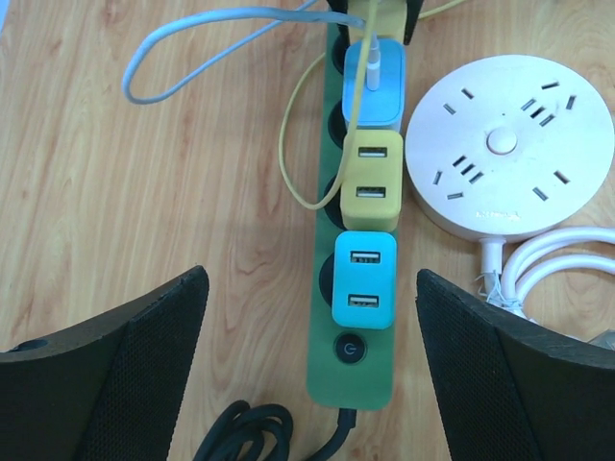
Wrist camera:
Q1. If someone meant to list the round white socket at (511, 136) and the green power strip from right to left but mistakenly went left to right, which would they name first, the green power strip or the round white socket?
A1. the green power strip

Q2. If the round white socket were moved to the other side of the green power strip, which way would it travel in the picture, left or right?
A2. left

